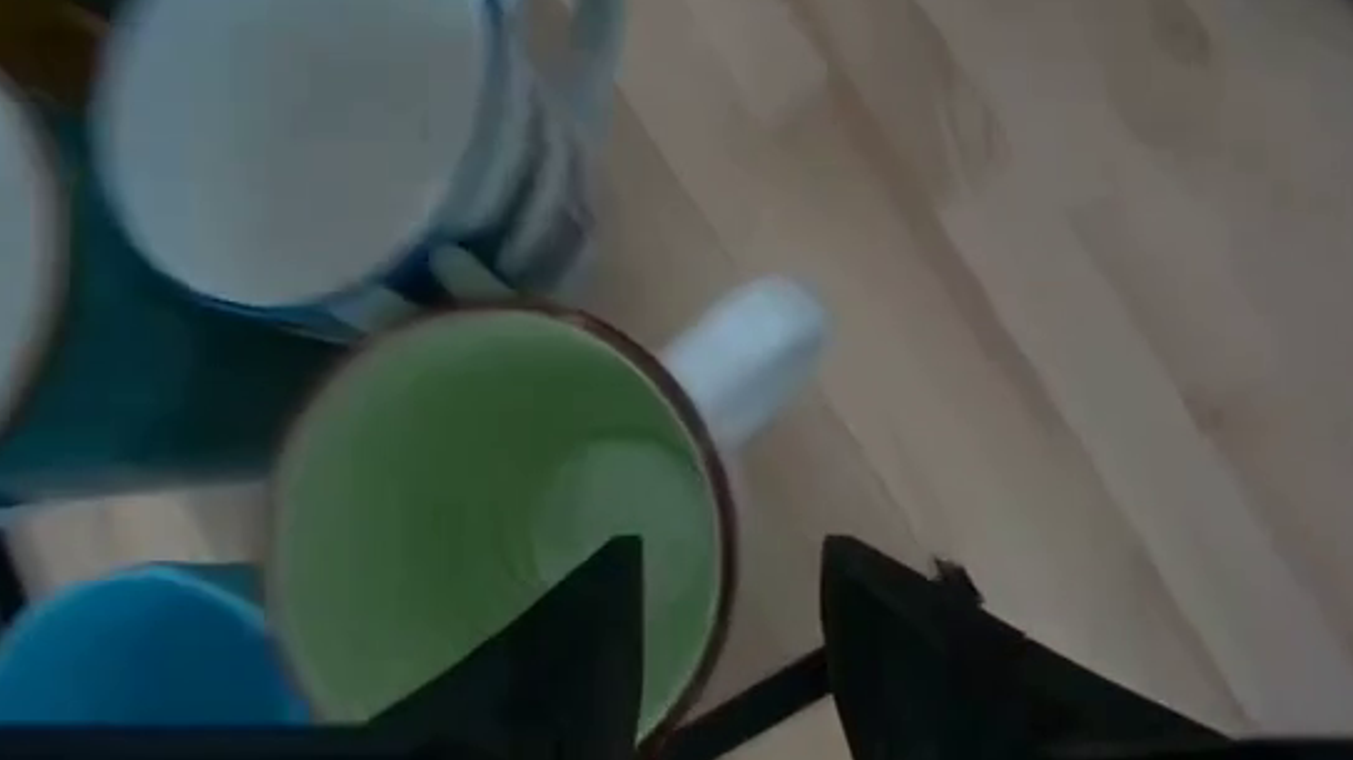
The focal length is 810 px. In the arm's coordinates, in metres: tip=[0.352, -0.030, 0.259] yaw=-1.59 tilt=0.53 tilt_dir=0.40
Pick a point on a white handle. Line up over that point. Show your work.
White handle: pixel (758, 340)
Spot straight below the gripper: (837, 555)
Error right in the picture ~ -0.003 m
Error up in the picture ~ 0.044 m
Picture right, in the arm's axes = (cos(yaw), sin(yaw)) = (cos(-1.59), sin(-1.59)) = (-0.019, -1.000)
Picture up, in the arm's axes = (-sin(yaw), cos(yaw)) = (1.000, -0.019)
Move = error right * picture right + error up * picture up = -0.003 * (-0.019, -1.000) + 0.044 * (1.000, -0.019) = (0.044, 0.002) m
Target = tip + move = (0.352, -0.030) + (0.044, 0.002) = (0.396, -0.028) m
Distance to move = sqrt(0.044**2 + 0.002**2) = 0.044 m
Lined up before moving (within 0.02 m)? 0.044 >= 0.02, so no
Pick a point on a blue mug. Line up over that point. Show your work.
Blue mug: pixel (145, 651)
Spot straight below the gripper: (837, 555)
Error right in the picture ~ -0.144 m
Error up in the picture ~ -0.019 m
Picture right, in the arm's axes = (cos(yaw), sin(yaw)) = (cos(-1.59), sin(-1.59)) = (-0.019, -1.000)
Picture up, in the arm's axes = (-sin(yaw), cos(yaw)) = (1.000, -0.019)
Move = error right * picture right + error up * picture up = -0.144 * (-0.019, -1.000) + (-0.019) * (1.000, -0.019) = (-0.016, 0.144) m
Target = tip + move = (0.352, -0.030) + (-0.016, 0.144) = (0.336, 0.114) m
Distance to move = sqrt((-0.016)**2 + 0.144**2) = 0.145 m
Lined up before moving (within 0.02 m)? 0.145 >= 0.02, so no
